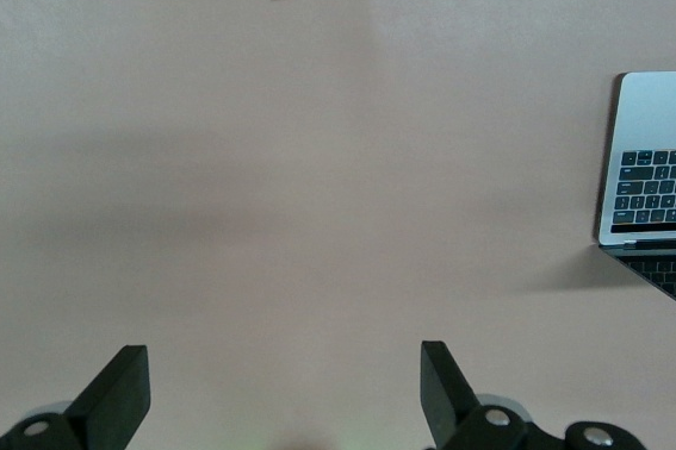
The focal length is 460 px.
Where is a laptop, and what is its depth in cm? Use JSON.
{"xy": [644, 231], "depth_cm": 56.7}
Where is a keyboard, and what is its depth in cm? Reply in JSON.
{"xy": [655, 183], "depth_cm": 55.1}
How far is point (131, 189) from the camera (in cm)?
54.6
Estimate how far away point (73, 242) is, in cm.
56.2
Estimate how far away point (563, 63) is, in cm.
51.5
